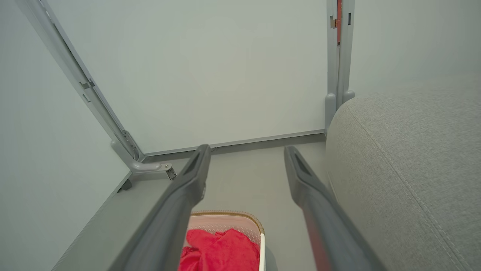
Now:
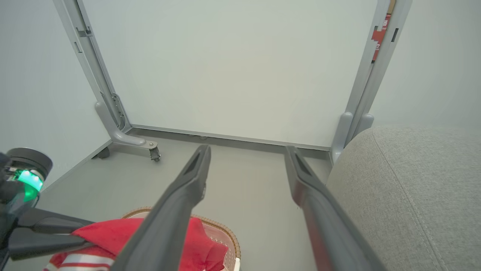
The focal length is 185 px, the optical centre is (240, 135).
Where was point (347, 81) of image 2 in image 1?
[321, 67]
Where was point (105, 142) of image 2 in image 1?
[125, 175]
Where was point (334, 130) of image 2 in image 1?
[323, 112]
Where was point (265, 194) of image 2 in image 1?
[277, 183]
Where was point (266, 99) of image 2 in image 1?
[256, 101]
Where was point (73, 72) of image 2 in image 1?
[86, 120]
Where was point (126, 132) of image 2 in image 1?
[142, 161]
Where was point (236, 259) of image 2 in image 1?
[261, 234]
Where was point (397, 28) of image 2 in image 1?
[349, 13]
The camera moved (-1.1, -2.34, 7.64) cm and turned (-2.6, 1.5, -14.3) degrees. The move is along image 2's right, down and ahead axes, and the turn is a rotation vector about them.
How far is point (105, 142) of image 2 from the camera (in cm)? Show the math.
Same point in image 1: (125, 175)
Lens distortion: small
Corrected for the turn = (125, 175) rotated by (2.6, -1.5, 14.3) degrees = (113, 137)
Disparity in x = 113 - 105 = 8 px, too small to triangulate
Depth by eye ≈ 76.1 cm
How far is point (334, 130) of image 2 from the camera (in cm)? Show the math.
Same point in image 1: (323, 112)
Lens distortion: small
Corrected for the turn = (323, 112) rotated by (2.6, -1.5, 14.3) degrees = (322, 124)
Disparity in x = 322 - 334 = -12 px
Pixels from centre = 322 - 240 = 82 px
Depth = (focal length * move right - pixels from centre * move ahead) / disparity = (185 * (-1.1) - 82 * 7.64) / (-12) = (-203.5 - 626.48) / (-12) = -829.98 / (-12) = 69.2 cm
